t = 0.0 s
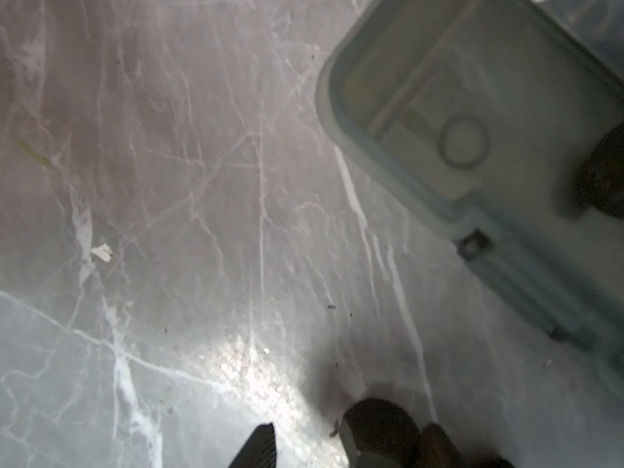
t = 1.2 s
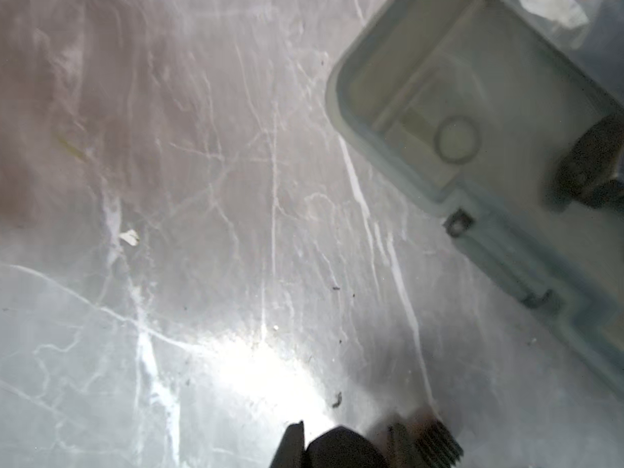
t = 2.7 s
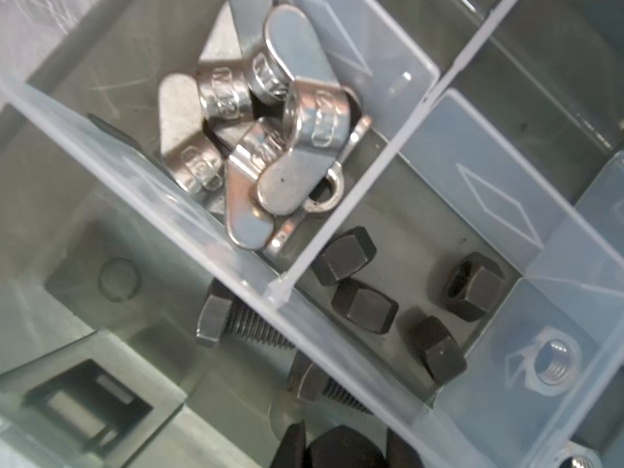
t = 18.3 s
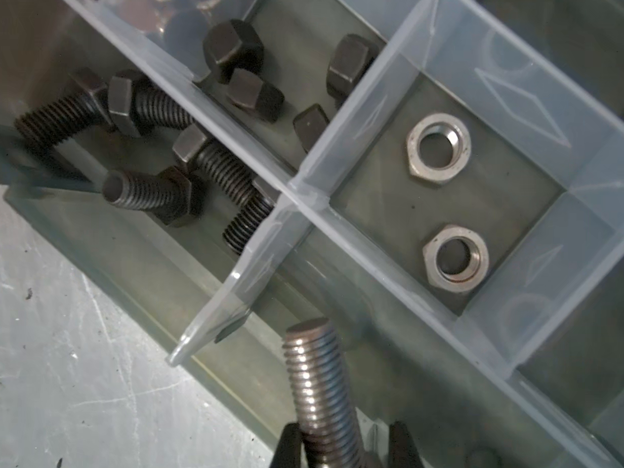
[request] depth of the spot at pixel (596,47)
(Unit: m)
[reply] roughly 0.121 m
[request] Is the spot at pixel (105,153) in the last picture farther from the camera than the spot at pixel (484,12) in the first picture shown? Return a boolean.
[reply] true
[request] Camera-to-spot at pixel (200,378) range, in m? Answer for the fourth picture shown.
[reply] roughly 0.114 m
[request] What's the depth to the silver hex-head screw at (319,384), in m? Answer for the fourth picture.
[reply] roughly 0.083 m
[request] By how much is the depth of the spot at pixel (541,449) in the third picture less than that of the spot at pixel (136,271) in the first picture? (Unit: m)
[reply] 0.053 m
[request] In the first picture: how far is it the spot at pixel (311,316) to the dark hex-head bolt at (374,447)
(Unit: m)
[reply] roughly 0.041 m
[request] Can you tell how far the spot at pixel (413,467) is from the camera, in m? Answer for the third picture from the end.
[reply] roughly 0.071 m
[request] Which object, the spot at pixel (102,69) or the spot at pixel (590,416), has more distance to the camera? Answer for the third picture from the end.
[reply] the spot at pixel (102,69)
